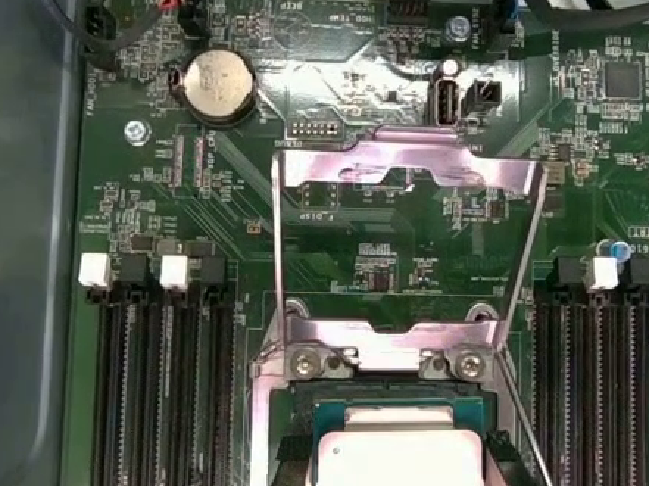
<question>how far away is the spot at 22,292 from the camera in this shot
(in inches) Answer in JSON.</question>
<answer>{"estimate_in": 5.9}</answer>
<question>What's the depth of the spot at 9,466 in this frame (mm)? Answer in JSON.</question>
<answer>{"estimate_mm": 149}</answer>
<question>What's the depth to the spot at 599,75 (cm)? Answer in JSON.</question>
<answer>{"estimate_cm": 17.3}</answer>
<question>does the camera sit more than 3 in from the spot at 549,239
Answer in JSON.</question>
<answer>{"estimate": true}</answer>
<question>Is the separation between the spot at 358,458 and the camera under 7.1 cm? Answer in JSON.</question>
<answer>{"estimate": false}</answer>
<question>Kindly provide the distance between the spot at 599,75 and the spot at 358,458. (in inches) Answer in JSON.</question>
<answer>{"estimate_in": 5.2}</answer>
